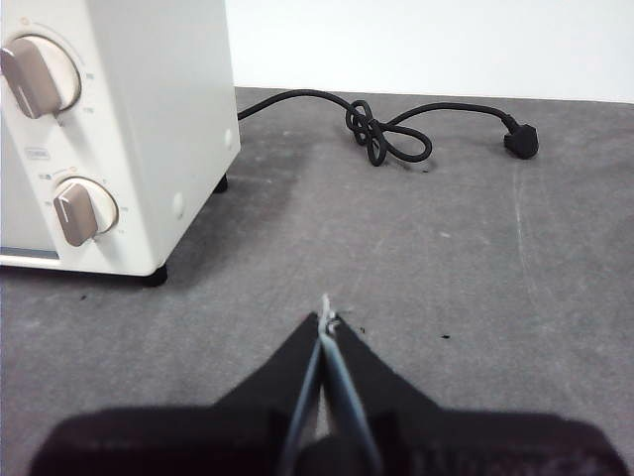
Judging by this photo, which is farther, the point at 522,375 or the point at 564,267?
the point at 564,267

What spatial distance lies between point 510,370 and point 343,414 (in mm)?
207

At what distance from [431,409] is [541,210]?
0.39 m

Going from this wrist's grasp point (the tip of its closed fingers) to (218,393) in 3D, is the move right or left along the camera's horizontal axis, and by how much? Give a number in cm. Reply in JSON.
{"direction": "left", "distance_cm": 5.9}

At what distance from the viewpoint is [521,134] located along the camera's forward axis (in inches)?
19.77

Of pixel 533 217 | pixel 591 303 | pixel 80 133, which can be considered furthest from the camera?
pixel 533 217

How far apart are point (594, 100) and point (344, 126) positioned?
1.349 ft

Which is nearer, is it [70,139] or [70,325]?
[70,139]

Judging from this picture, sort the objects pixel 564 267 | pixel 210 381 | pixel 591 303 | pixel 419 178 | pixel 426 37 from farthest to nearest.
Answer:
pixel 426 37, pixel 419 178, pixel 564 267, pixel 591 303, pixel 210 381

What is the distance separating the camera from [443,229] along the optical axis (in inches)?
15.50

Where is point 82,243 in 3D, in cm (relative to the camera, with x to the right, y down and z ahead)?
(-14.0, 0.4, 25.9)

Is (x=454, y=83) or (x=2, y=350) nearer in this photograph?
(x=2, y=350)

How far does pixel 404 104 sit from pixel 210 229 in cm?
41.8

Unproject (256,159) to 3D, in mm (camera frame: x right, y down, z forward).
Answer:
(-79, -89, 512)

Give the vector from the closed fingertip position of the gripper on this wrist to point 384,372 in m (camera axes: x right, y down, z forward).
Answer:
(0.013, 0.002, -0.041)

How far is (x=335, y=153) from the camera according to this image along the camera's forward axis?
530 mm

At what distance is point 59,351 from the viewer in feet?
0.90

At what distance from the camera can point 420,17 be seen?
66.3 cm

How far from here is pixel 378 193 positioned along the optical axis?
1.468 feet

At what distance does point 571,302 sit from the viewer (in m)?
0.32

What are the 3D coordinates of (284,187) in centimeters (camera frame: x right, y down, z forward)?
(-4.1, -5.0, 45.5)

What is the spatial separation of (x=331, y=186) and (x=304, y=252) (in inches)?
4.62

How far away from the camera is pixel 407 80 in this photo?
72.0cm

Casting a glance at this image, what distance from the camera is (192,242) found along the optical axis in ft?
1.22

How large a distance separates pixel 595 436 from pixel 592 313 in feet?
0.97

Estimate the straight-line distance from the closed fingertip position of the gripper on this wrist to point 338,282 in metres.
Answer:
0.20

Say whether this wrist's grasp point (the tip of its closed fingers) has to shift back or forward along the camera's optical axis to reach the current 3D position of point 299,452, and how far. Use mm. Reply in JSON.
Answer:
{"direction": "back", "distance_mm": 44}
